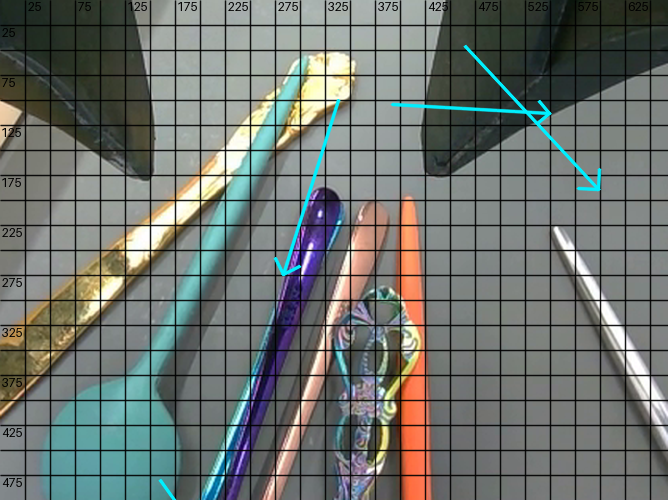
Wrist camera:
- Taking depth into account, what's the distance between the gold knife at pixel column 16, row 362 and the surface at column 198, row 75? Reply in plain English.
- Close to 4.9 inches.
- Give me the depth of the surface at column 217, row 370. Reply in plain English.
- About 7.6 inches.
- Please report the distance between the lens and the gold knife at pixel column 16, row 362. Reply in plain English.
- Its depth is about 7.5 inches.
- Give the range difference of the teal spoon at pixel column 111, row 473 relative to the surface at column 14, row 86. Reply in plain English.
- Just about 3.3 inches.
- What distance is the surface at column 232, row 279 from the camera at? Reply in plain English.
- About 8.1 inches.
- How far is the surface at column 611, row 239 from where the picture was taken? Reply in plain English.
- Estimated at 8.4 inches.
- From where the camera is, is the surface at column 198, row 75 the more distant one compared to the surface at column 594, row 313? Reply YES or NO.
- YES
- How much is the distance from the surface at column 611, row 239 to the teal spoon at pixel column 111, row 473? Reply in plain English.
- approx 6.8 inches
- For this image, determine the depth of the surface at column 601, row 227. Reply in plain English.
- Looks like 8.4 inches.
